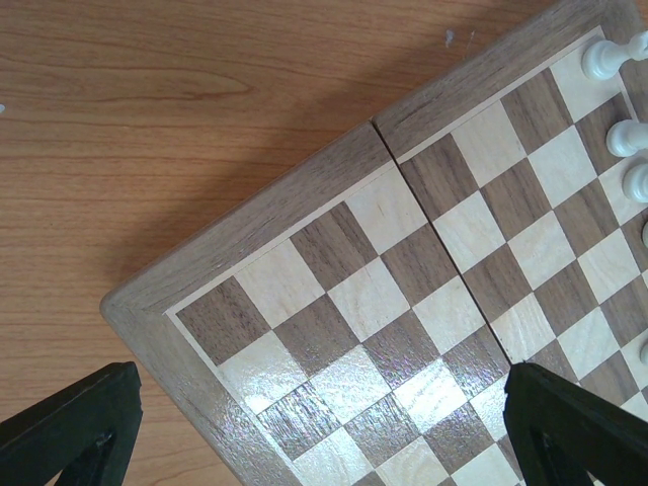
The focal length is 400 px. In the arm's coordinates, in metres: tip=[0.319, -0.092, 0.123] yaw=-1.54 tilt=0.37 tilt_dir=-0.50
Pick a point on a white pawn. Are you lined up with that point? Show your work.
White pawn: at (605, 56)
Where the gripper would land: (286, 300)
Offset right in the picture ≈ 0.155 m
Offset up in the picture ≈ 0.114 m
Picture right, in the arm's axes = (cos(yaw), sin(yaw)) = (cos(-1.54), sin(-1.54)) = (0.031, -1.000)
Picture up, in the arm's axes = (-sin(yaw), cos(yaw)) = (1.000, 0.031)
Move = offset right × picture right + offset up × picture up = 0.155 × (0.031, -1.000) + 0.114 × (1.000, 0.031) = (0.119, -0.151) m
Target = tip + move = (0.319, -0.092) + (0.119, -0.151) = (0.438, -0.243) m
Length of the move = √(0.119² + (-0.151)²) = 0.192 m
Lined up (within 0.02 m)? 0.192 ≥ 0.02, so no
